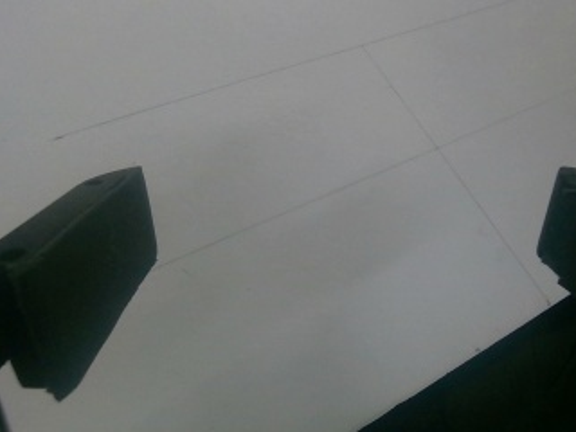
Q: I'd like to know which is nearer the camera: the surface at [202, 290] or the surface at [278, 56].
[a] the surface at [278, 56]
[b] the surface at [202, 290]
A: b
Q: Quick check: how far is the surface at [9, 308] from the surface at [290, 272]?
[a] 0.22 m
[b] 0.14 m
[c] 0.54 m
[d] 0.35 m
A: b
Q: From where the camera stands, is the surface at [400, 121] or the surface at [290, 272] closer?
[a] the surface at [290, 272]
[b] the surface at [400, 121]
A: a
Q: Estimate the distance that separates the surface at [400, 121] and the surface at [224, 242].
[a] 0.38 m
[b] 0.27 m
[c] 0.19 m
[d] 0.13 m
A: d
Q: Estimate the true distance between the surface at [278, 56] and the surface at [540, 310].
[a] 0.86 m
[b] 0.22 m
[c] 0.34 m
[d] 0.54 m
A: b
Q: What's the distance to the surface at [540, 310] from the camera position?
[a] 0.19 m
[b] 0.30 m
A: a
Q: For this photo, is the surface at [9, 308] or the surface at [224, 242] closer to the camera?
[a] the surface at [224, 242]
[b] the surface at [9, 308]
A: b
